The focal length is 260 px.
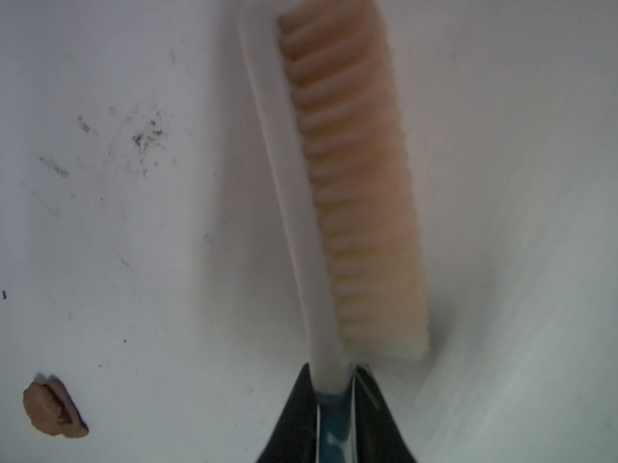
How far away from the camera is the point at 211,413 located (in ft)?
0.461

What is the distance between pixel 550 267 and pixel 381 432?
0.205 ft

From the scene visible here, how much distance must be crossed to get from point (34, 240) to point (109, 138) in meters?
0.092

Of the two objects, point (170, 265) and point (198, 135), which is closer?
point (198, 135)

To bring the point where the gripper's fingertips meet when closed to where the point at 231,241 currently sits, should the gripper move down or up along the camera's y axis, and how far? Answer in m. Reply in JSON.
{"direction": "up", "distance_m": 0.046}

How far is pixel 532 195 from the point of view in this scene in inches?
2.58

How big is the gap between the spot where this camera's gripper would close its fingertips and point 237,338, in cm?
5.0

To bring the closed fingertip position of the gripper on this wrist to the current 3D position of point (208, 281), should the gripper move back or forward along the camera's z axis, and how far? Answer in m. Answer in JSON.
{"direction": "forward", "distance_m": 0.027}

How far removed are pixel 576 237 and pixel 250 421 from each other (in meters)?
0.147

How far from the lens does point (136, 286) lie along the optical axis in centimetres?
14.2

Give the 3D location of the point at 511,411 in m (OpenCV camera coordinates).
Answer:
(0.067, 0.056, 0.080)

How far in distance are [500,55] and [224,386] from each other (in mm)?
161

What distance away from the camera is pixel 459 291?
0.260ft

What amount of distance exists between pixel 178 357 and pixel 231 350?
0.116ft

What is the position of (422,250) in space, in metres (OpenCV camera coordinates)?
(0.037, 0.006, 0.081)

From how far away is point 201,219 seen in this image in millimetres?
116

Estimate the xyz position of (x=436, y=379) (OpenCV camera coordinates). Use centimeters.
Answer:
(4.6, 4.9, 8.9)

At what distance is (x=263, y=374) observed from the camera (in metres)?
0.121

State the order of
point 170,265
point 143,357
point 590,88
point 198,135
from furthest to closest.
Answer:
point 143,357
point 170,265
point 198,135
point 590,88

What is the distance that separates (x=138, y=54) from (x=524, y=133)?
14.0 centimetres

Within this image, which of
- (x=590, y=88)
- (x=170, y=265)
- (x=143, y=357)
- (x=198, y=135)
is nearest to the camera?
(x=590, y=88)

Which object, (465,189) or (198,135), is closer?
(465,189)

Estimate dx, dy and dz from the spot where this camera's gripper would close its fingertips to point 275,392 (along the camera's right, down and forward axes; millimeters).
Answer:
(-25, 18, 25)

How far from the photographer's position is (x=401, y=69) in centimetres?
7.3

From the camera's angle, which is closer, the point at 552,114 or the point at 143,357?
the point at 552,114

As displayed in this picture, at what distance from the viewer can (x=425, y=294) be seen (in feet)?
0.274

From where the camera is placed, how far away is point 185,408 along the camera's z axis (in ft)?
0.484
